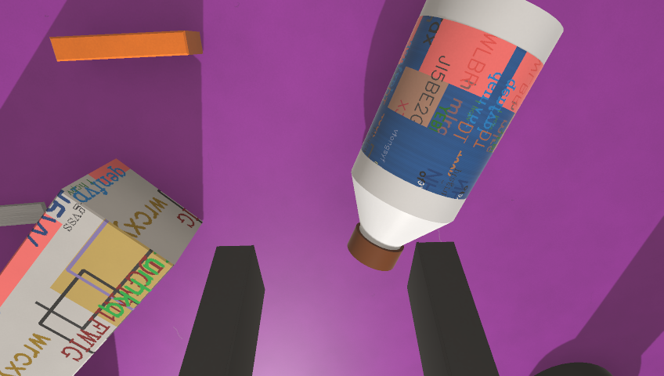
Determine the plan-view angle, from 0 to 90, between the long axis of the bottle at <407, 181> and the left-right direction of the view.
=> 68°
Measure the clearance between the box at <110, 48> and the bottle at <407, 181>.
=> 9.6 cm
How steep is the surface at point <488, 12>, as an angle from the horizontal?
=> 24°
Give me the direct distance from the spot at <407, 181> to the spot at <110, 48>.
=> 15.4 cm
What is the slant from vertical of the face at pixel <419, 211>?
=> 89°
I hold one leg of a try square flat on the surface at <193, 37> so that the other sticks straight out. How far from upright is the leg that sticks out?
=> 90°
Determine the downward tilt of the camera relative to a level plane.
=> 68°
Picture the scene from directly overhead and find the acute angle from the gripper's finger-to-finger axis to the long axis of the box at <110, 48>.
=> 1°
